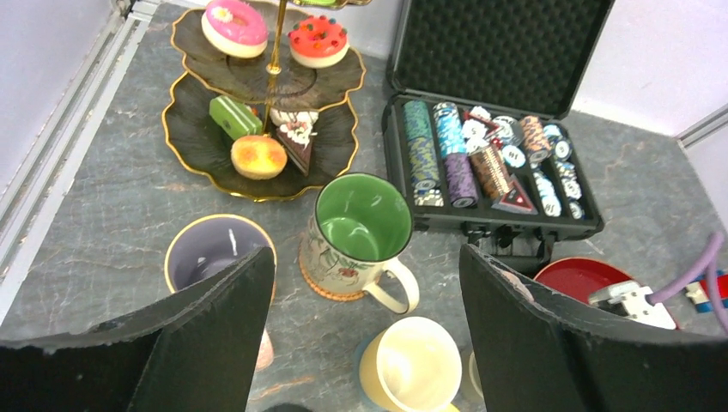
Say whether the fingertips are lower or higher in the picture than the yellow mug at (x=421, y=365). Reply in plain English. In the picture, the fingertips appear higher than the yellow mug at (x=421, y=365).
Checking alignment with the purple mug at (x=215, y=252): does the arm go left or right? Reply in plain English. My answer: left.
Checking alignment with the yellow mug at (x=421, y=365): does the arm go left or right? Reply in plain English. My answer: right.
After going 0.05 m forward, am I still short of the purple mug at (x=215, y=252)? yes
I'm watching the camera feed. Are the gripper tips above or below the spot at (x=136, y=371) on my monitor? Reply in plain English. The gripper tips appear above the spot at (x=136, y=371) in the picture.
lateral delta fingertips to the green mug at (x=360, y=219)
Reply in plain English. Something like 0.007 m to the left.
